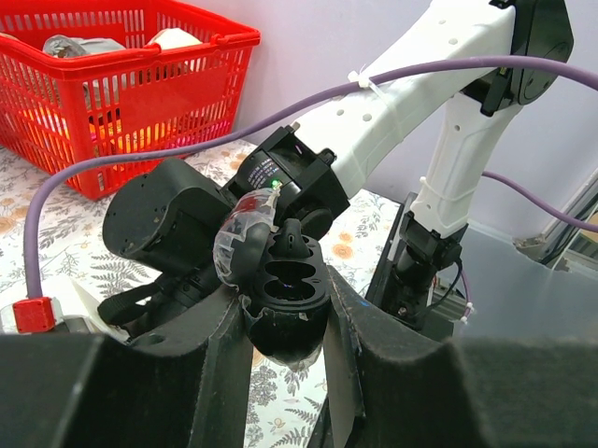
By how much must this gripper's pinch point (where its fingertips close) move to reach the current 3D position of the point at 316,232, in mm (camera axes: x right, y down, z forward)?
(20, -14, 123)

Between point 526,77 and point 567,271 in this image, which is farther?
point 567,271

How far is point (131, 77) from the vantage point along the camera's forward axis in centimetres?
52.6

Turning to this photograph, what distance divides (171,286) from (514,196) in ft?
2.418

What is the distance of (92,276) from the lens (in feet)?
1.620

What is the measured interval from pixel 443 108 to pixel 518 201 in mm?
251

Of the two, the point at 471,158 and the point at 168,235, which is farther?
the point at 471,158

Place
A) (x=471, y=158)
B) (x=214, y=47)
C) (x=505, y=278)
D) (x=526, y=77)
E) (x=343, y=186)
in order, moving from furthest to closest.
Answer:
(x=505, y=278) > (x=214, y=47) > (x=471, y=158) > (x=526, y=77) > (x=343, y=186)

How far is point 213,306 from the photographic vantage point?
9.7 cm

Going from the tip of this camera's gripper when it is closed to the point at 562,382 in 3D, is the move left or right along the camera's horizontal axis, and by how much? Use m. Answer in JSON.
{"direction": "right", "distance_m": 0.025}

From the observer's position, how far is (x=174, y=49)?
56.4 centimetres

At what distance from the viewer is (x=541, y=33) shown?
0.912 ft

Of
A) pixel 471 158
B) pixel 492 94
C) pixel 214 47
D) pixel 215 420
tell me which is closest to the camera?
pixel 215 420

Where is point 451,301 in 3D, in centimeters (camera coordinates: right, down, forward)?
(26.1, 12.0, 59.4)

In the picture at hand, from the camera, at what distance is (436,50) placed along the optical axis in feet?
0.879

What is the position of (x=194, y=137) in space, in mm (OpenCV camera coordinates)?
(-200, -185, 755)

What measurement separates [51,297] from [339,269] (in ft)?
1.458

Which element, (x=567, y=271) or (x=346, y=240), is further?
(x=567, y=271)

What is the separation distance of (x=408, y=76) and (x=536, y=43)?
110mm

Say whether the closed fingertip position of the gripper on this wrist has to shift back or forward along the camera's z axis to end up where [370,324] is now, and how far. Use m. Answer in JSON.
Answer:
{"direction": "back", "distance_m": 0.062}

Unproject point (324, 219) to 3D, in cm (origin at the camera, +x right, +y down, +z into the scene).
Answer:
(2.4, -0.6, 27.0)

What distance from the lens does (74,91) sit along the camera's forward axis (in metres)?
0.463

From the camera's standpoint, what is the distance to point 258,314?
0.327ft

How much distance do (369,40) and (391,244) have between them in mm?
395

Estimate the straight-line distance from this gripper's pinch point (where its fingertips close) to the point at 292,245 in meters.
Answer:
0.025

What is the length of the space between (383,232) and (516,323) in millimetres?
267

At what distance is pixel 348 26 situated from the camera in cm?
70.6
